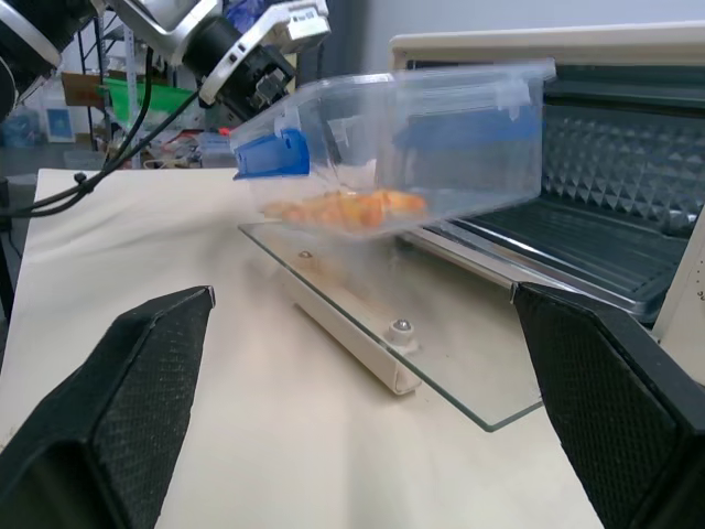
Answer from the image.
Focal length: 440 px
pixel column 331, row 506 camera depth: 18.5 cm
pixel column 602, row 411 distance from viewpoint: 6.8 cm
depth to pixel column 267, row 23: 32.6 cm
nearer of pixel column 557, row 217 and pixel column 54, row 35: Pixel column 54, row 35
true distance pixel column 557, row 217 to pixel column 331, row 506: 38.2 cm
